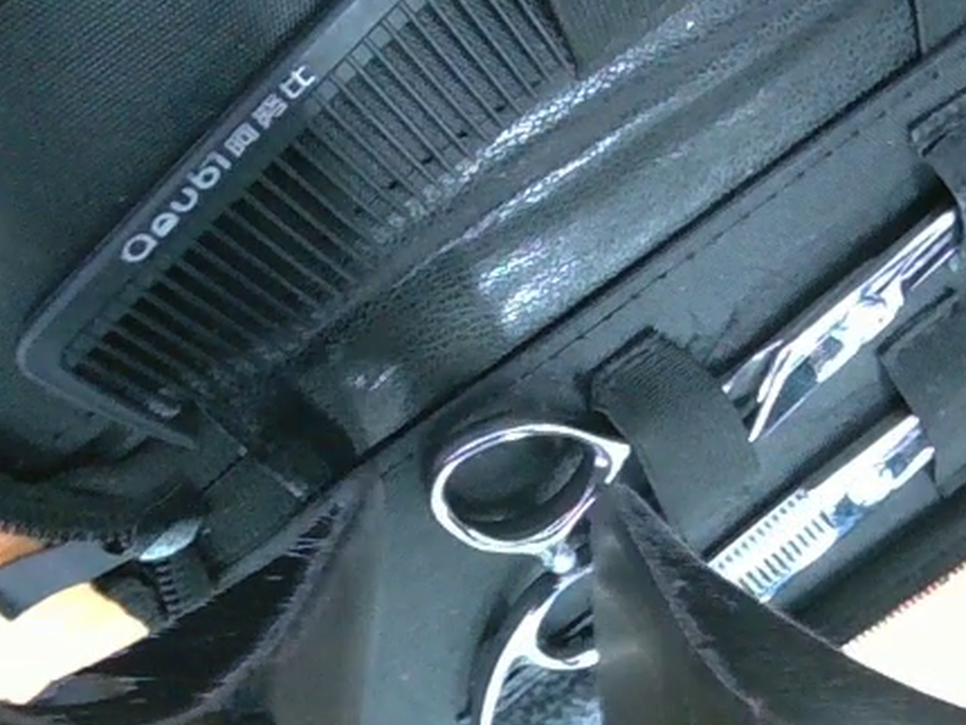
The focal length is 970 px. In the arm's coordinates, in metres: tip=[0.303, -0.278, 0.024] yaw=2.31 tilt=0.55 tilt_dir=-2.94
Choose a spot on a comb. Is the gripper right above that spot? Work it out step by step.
Comb: pixel (288, 160)
Where the gripper would land: (477, 488)
Offset right in the image ~ -0.027 m
Offset up in the image ~ 0.054 m
Image right, in the arm's axes = (cos(yaw), sin(yaw)) = (cos(2.31), sin(2.31)) = (-0.674, 0.739)
Image up, in the arm's axes = (-sin(yaw), cos(yaw)) = (-0.739, -0.674)
Move = offset right * image right + offset up * image up = -0.027 * (-0.674, 0.739) + 0.054 * (-0.739, -0.674) = (-0.022, -0.056) m
Goal = tip + move = (0.303, -0.278) + (-0.022, -0.056) = (0.281, -0.334) m
Distance to move = sqrt((-0.022)**2 + (-0.056)**2) = 0.060 m
Lined up (within 0.02 m)? 0.060 >= 0.02, so no
